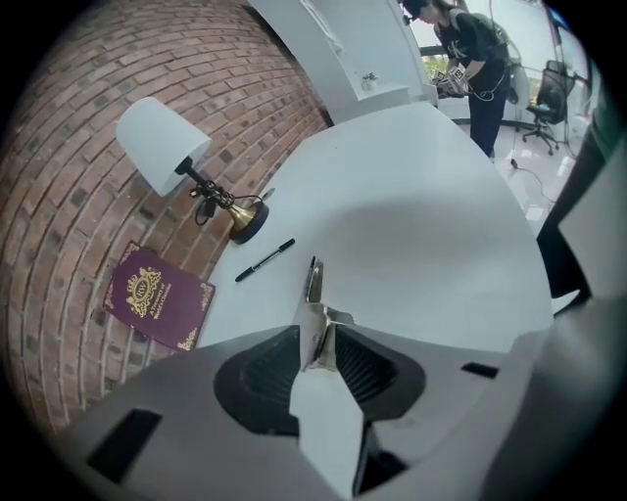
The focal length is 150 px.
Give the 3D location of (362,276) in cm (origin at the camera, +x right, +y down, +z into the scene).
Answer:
(5.1, 2.7, 15.4)

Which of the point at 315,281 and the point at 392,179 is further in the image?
the point at 392,179

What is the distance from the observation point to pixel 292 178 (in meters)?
0.416

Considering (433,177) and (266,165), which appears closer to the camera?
(433,177)

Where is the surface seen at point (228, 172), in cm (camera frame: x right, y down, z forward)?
(-28.2, -25.7, 40.7)

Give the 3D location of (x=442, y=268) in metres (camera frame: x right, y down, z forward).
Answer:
(0.121, 0.017, 0.114)

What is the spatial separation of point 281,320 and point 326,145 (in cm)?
54.9

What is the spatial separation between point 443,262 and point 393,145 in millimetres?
296

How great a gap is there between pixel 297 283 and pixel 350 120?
752 mm

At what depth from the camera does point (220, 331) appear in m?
0.215

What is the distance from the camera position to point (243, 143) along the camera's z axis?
0.437 metres

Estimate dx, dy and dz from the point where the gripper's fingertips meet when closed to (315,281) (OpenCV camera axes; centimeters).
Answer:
(-0.7, -1.7, 6.6)

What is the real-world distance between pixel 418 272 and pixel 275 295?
0.584 feet

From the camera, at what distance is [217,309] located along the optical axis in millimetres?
251

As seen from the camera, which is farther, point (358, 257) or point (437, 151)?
point (437, 151)

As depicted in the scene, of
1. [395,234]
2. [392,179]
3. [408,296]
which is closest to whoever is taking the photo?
[408,296]

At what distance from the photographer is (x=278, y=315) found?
7.01 inches

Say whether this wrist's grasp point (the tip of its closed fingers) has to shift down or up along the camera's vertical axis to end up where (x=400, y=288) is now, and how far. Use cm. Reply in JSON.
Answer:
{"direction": "up", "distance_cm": 1.8}

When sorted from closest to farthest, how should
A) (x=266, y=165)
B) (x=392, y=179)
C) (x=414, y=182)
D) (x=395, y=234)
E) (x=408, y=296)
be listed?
(x=408, y=296), (x=395, y=234), (x=414, y=182), (x=392, y=179), (x=266, y=165)

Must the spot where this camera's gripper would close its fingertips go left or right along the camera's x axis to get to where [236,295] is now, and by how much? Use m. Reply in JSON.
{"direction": "left", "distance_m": 0.152}

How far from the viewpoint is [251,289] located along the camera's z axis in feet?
0.765

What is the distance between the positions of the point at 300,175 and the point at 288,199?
0.353ft

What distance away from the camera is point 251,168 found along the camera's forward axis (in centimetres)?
47.8

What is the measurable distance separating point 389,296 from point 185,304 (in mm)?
344

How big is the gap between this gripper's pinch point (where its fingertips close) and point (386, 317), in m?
0.058

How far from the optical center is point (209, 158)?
347 millimetres

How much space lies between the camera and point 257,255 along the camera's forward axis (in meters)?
0.280
